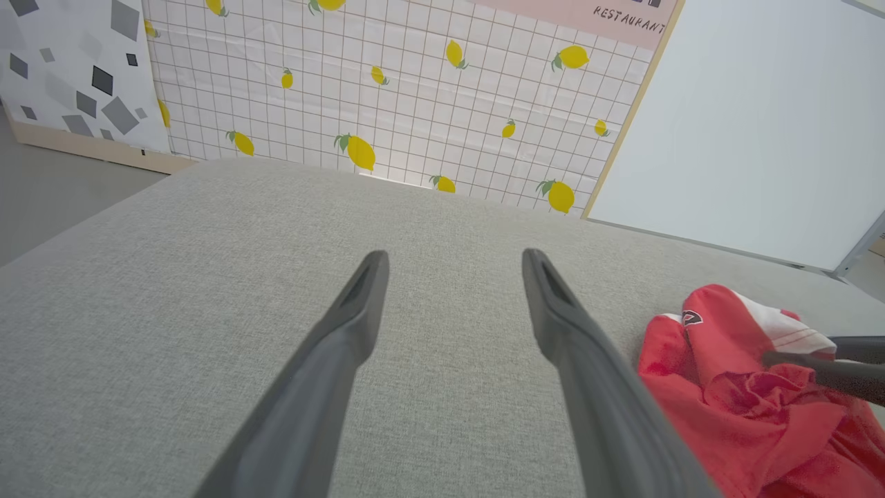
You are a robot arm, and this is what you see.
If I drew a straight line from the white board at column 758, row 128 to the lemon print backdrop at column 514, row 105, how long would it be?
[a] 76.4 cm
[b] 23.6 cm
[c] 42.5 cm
[a] 76.4 cm
